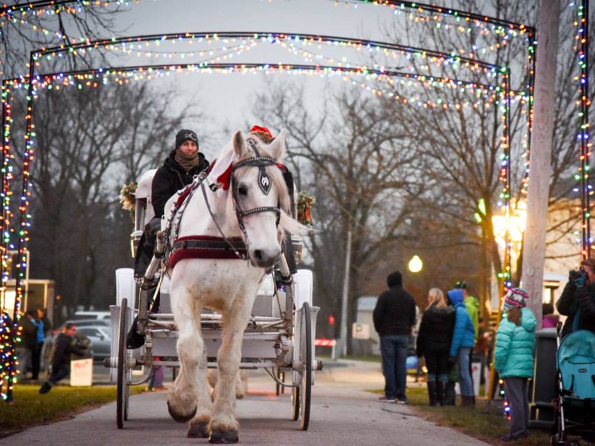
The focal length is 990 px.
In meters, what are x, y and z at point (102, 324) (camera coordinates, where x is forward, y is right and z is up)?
(40.54, -7.94, -4.14)

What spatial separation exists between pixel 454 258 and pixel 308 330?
28541 mm

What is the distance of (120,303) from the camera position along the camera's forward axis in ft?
33.2

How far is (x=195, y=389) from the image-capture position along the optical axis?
27.8ft

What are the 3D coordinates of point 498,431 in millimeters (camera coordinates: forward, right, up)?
(11786, 2386, -2477)

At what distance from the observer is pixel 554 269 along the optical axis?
44.4 m

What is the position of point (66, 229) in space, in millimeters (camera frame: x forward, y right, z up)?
(53964, -12525, -340)

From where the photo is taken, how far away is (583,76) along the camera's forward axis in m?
13.2

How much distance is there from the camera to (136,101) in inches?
2023

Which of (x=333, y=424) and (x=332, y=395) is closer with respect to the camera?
(x=333, y=424)

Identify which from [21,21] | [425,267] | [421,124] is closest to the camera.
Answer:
[21,21]

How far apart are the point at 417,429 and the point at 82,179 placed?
43.0 metres

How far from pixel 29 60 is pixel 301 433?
9412mm

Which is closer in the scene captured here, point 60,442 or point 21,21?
point 60,442

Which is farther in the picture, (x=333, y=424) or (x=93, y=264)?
(x=93, y=264)

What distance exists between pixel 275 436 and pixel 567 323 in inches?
135

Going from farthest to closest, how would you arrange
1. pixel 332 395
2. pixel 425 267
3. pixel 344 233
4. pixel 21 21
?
pixel 344 233
pixel 425 267
pixel 332 395
pixel 21 21

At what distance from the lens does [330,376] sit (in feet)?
102

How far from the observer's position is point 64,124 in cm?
4965

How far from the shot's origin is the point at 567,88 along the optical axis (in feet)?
81.3

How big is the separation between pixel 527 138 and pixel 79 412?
27.8 feet

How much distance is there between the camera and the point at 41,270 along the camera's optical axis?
5722 cm

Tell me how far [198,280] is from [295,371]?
2406 millimetres
